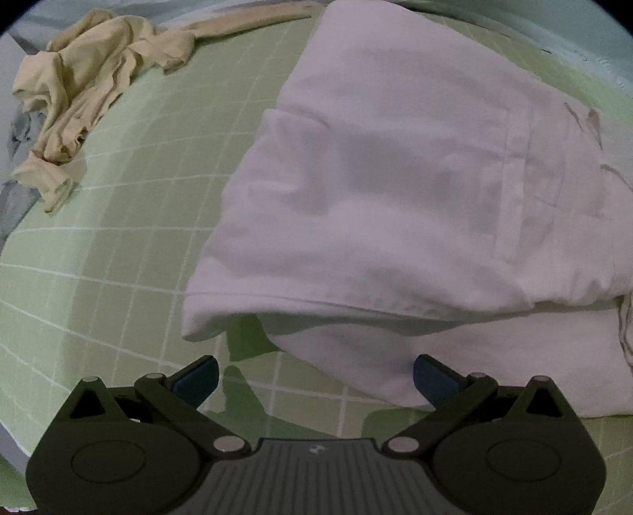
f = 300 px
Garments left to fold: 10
How far is the surface at (152, 387) from the surface at (114, 234), in inches? Answer in JSON. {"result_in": 7.1}
Taking 20 inches as the threshold, is the green checked sheet near (131, 221) beyond it from the camera? Answer in JSON. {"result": false}
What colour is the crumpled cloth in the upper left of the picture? The crumpled cloth is beige.
Not the pixel distance, the real one: how far is the green checked sheet near (131, 221) from the white garment near (395, 190), in inches? Answer in JSON. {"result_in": 7.9}
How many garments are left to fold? 10 garments
Tell me the distance from the viewpoint to the white garment near (395, 190). Give it in inches. Answer in JSON. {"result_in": 5.6}
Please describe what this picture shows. A black two-fingered gripper is positioned over a green sheet with white grid lines, on which a pale, partly folded garment lies, with a crumpled beige cloth at the upper left.
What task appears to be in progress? The gripper appears to be folding or handling clothing.
